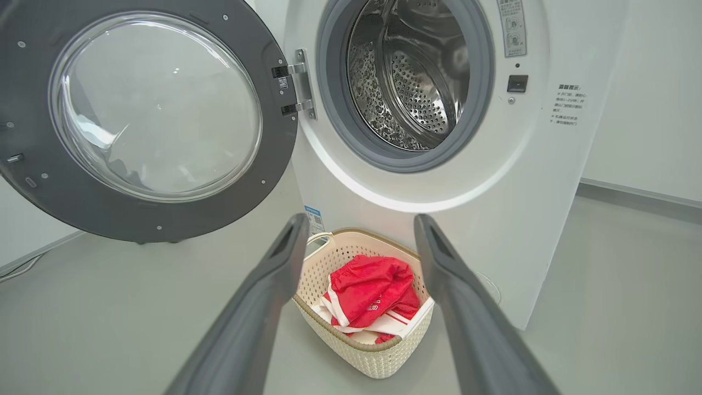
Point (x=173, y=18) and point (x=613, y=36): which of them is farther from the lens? Point (x=173, y=18)
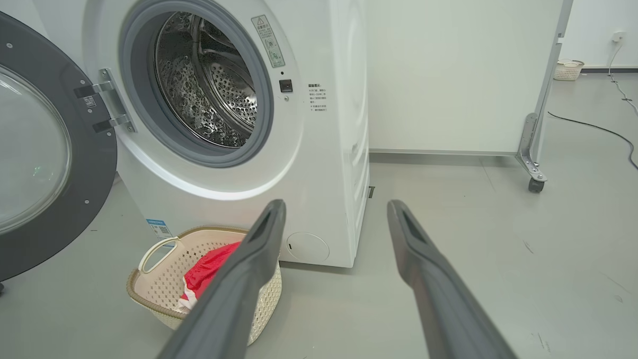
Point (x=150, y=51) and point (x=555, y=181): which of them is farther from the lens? Point (x=555, y=181)
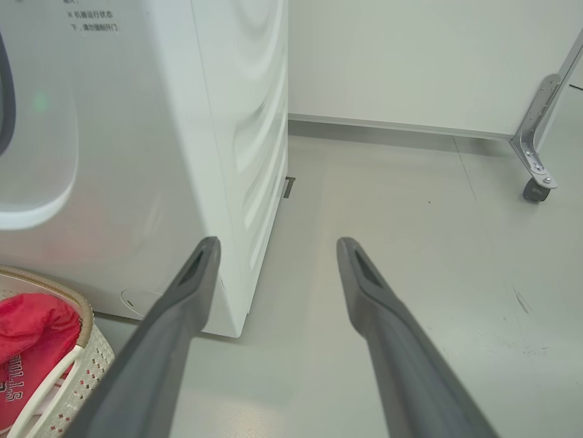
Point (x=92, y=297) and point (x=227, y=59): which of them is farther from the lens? Point (x=92, y=297)
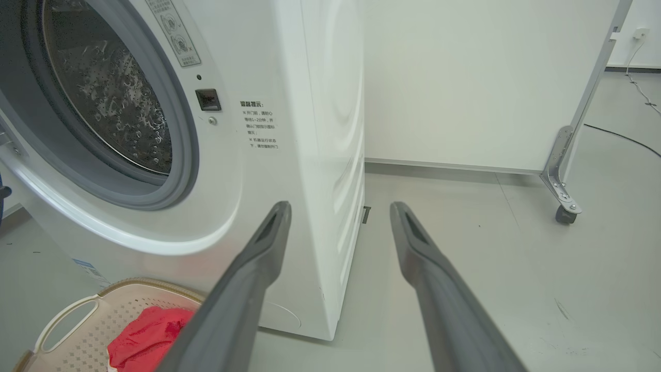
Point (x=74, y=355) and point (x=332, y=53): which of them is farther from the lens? Point (x=74, y=355)
